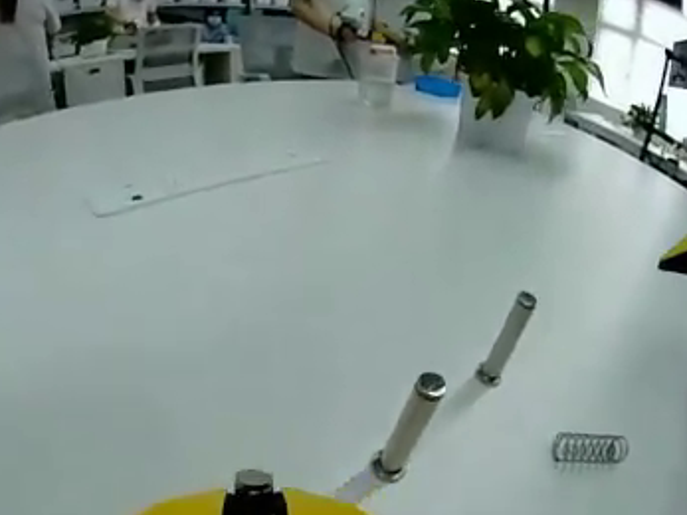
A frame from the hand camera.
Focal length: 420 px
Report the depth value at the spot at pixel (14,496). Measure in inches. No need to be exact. 5 in.
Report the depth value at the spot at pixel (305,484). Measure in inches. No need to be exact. 6 in.
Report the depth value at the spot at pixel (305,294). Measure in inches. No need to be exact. 11 in.
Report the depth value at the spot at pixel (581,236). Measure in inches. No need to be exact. 18 in.
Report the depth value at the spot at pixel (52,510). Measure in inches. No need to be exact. 5 in.
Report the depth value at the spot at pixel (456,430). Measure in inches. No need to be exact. 8 in.
